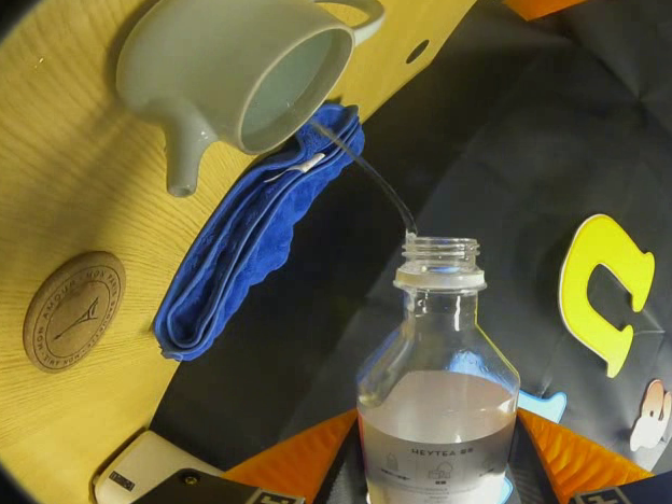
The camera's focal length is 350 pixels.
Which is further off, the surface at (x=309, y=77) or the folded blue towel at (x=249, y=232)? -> The folded blue towel at (x=249, y=232).
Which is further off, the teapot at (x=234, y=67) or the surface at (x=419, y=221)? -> The surface at (x=419, y=221).
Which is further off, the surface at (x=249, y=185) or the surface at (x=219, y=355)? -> The surface at (x=219, y=355).
